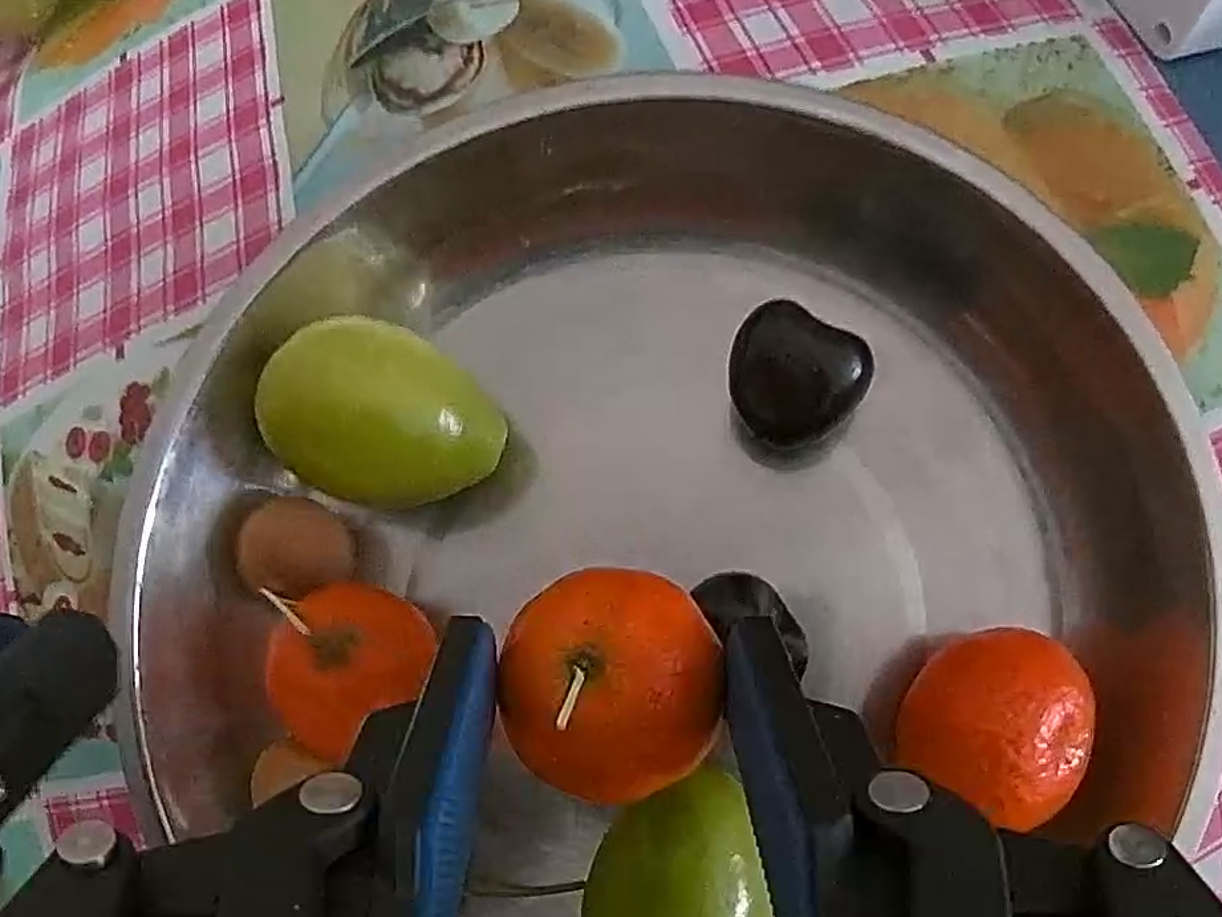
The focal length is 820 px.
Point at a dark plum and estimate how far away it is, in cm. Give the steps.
Position in the image: (799, 369)
Opposite edges: (729, 354), (850, 418)
Size in pixels = √((850 − 729)² + (418 − 354)²) = 137 px
Real size ≈ 2.8 cm
Depth = focal length × real size ÷ size in pixels = 820 × 2.8 ÷ 137 = 16.8 cm
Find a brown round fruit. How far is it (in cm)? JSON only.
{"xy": [295, 542], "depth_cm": 16.7}
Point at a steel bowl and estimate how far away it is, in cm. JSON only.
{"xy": [869, 142], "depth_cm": 16.1}
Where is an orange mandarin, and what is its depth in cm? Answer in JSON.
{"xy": [605, 713], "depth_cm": 11.8}
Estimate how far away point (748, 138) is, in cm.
17.2
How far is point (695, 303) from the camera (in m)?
0.188
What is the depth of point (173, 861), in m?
0.071
